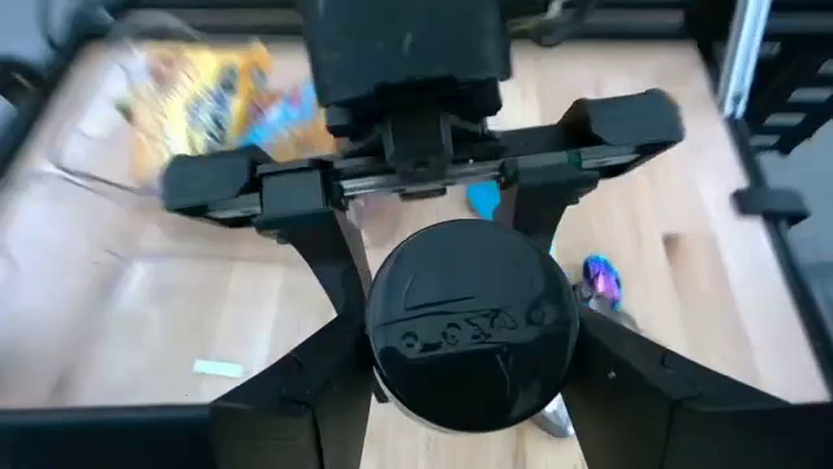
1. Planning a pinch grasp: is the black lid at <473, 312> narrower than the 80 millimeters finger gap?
Yes
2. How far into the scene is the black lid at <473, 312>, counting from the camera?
84 millimeters
